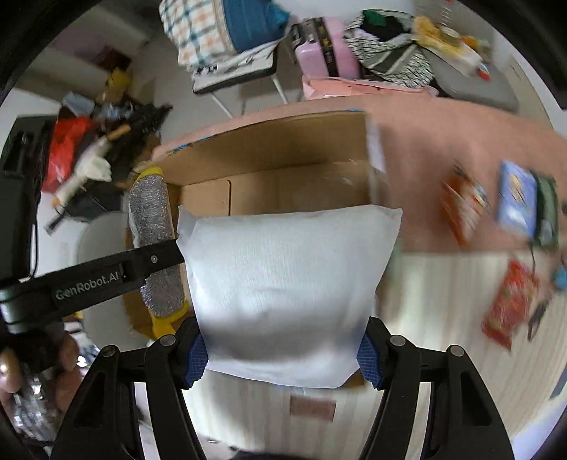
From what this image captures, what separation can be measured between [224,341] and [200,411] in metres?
0.41

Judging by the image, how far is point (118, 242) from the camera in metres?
0.40

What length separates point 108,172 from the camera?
3.453 ft

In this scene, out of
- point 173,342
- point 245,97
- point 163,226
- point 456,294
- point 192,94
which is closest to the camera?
point 173,342

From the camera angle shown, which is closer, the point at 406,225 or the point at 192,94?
the point at 406,225

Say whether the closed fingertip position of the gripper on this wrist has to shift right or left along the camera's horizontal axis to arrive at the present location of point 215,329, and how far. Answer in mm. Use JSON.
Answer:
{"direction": "left", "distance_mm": 31}

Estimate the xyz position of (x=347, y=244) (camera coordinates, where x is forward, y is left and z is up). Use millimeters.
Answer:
(86, -27, -2)

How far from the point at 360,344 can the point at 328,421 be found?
275 mm

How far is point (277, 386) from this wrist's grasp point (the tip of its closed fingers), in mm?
231

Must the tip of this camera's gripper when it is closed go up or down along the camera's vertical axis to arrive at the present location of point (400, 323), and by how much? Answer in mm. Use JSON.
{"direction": "down", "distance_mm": 64}

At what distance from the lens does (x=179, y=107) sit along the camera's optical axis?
1.39 m

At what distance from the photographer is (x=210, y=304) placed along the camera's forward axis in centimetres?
9.0

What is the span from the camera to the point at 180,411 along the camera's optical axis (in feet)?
0.13

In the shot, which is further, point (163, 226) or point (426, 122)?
point (426, 122)

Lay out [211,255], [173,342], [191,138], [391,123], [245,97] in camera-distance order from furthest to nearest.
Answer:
[245,97]
[191,138]
[391,123]
[211,255]
[173,342]

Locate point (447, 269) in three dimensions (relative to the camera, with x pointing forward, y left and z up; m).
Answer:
(0.206, -0.201, -0.036)

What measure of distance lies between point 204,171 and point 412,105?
1.039 ft

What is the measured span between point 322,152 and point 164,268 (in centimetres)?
20.4

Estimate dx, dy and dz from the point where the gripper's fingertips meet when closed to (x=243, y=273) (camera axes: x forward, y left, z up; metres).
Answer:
(-0.040, 0.017, 0.023)

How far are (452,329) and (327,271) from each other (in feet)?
0.81

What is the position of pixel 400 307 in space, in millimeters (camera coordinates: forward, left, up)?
(225, -142, -81)

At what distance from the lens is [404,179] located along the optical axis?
0.23 m

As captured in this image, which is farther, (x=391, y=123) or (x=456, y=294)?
(x=391, y=123)

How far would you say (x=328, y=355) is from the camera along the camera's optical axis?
91 millimetres

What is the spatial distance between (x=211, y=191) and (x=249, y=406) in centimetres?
35.9

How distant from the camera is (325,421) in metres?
0.24

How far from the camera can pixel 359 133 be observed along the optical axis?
0.619 feet
